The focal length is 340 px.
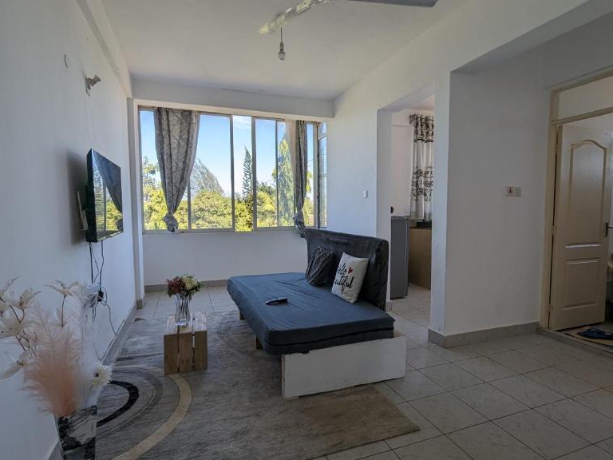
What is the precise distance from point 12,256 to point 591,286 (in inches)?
193

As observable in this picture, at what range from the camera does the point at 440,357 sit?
2979mm

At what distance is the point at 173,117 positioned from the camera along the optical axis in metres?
5.33

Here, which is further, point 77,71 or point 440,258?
point 440,258

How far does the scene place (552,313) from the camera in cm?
348

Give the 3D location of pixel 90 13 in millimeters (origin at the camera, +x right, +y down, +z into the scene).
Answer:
(-1626, -1628, 2554)

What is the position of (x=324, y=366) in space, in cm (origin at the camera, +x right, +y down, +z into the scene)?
(13, 97, 240)

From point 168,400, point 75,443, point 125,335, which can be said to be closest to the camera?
point 75,443

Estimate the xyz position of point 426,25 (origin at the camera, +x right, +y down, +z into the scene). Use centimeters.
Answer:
(117, -198, 324)

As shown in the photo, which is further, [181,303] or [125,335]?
[125,335]

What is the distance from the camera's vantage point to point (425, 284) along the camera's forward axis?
554 centimetres

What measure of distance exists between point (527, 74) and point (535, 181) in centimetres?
107

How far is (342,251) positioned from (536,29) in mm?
2378

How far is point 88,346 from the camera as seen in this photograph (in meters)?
1.06

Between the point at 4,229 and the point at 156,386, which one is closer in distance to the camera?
the point at 4,229

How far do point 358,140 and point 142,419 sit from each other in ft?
13.2

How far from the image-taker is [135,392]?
245cm

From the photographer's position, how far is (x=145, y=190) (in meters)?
5.34

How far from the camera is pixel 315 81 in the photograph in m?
4.68

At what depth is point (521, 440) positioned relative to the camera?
192 centimetres

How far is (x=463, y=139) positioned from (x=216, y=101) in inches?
137

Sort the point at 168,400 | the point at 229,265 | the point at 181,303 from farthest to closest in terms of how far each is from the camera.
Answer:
the point at 229,265
the point at 181,303
the point at 168,400

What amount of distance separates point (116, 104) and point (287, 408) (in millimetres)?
3617
